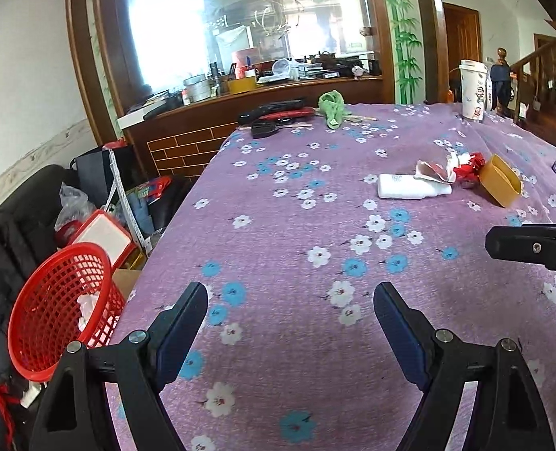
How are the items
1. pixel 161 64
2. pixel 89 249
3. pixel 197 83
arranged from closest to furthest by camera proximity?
pixel 89 249 < pixel 197 83 < pixel 161 64

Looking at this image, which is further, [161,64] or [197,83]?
[161,64]

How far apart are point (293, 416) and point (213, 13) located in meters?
1.295

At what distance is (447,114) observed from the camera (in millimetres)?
564

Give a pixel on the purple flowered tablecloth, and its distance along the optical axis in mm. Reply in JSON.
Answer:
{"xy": [292, 232], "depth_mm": 274}

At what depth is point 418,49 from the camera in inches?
29.53

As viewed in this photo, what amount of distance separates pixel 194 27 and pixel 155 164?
2.347 feet

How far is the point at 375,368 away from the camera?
141 mm

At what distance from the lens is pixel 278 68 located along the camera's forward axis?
81.1 cm

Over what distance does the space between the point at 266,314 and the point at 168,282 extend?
0.385 feet

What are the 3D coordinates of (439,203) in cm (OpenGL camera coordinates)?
(20.3, 2.7, -26.4)

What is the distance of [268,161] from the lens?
44.9 cm

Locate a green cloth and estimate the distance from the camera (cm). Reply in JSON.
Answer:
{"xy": [332, 108], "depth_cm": 57.7}

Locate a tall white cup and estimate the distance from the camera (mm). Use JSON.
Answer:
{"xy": [473, 89], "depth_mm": 447}

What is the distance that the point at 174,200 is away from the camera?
0.974 m

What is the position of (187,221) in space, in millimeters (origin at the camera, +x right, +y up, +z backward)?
(-126, 6, -328)

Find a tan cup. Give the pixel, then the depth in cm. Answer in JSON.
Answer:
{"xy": [499, 186], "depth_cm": 21.7}

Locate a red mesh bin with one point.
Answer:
[63,308]

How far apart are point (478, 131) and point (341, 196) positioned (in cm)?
47.9

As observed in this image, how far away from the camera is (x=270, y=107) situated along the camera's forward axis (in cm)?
63.2

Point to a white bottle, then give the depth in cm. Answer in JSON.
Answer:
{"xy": [408, 186], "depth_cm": 26.6}

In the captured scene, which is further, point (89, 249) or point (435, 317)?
point (89, 249)

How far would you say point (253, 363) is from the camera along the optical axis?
16.3 cm
